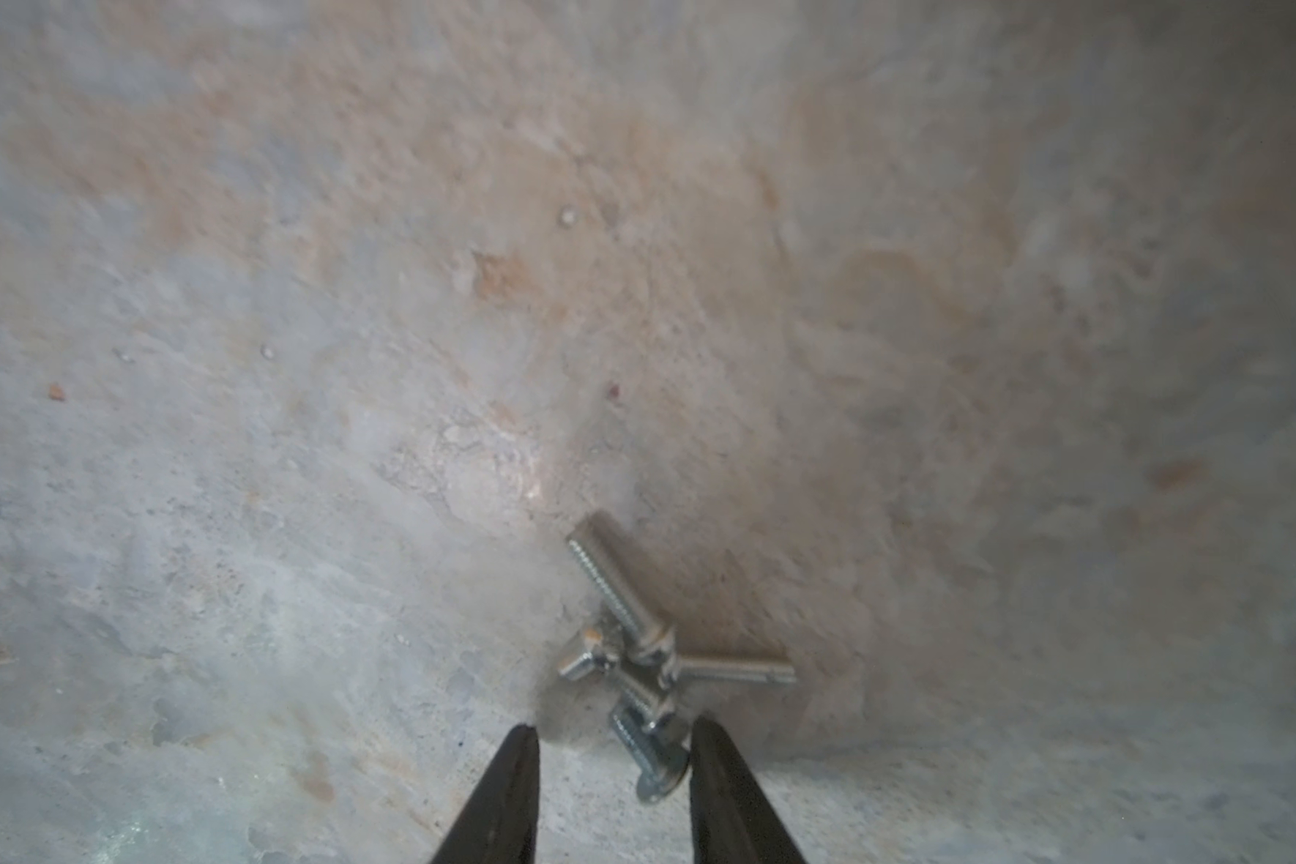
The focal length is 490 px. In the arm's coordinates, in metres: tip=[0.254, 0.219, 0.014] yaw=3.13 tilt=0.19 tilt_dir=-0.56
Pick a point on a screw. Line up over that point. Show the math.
Screw: pixel (652, 630)
Where the gripper would land: (619, 736)
Gap right in the image: about 0.006 m
Gap up in the image: about 0.025 m
Image right, in the arm's axes = (cos(yaw), sin(yaw)) = (cos(3.13), sin(3.13)) = (-1.000, 0.012)
Image up, in the arm's axes = (-sin(yaw), cos(yaw)) = (-0.012, -1.000)
Move = gap right * image right + gap up * image up = 0.006 * (-1.000, 0.012) + 0.025 * (-0.012, -1.000) = (-0.006, -0.025) m
Target = tip + move = (0.254, 0.219) + (-0.006, -0.025) = (0.248, 0.194) m
Distance to move = sqrt((-0.006)^2 + (-0.025)^2) = 0.026 m
Lined up before moving (within 0.02 m)? 0.026 >= 0.02, so no
